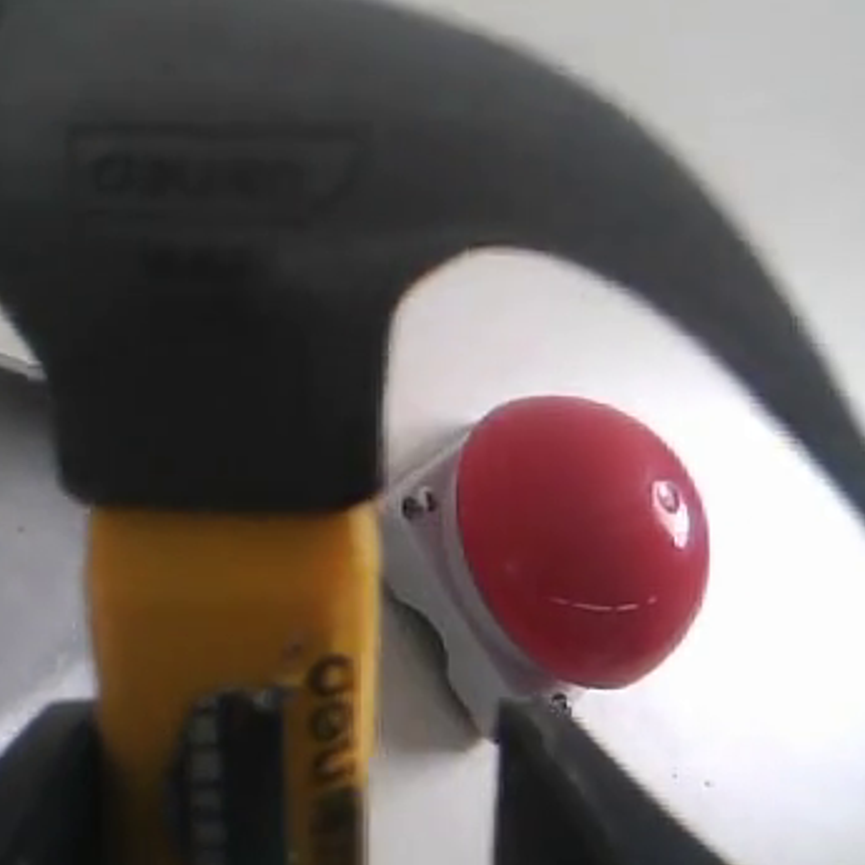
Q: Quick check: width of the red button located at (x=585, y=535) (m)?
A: 0.070
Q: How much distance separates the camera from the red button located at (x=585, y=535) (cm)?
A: 34.2
